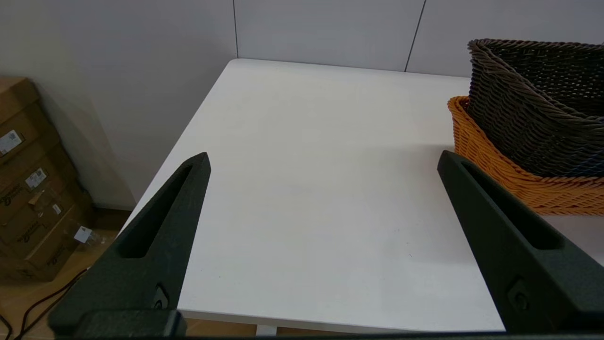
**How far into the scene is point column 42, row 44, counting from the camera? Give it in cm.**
Approximately 72.3 cm.

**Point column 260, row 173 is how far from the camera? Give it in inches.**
16.6 in.

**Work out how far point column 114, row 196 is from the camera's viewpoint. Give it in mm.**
1101 mm.

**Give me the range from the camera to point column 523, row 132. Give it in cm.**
I'd estimate 31.4 cm.

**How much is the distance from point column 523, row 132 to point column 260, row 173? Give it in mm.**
Just about 312 mm.

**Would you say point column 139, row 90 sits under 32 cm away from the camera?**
no

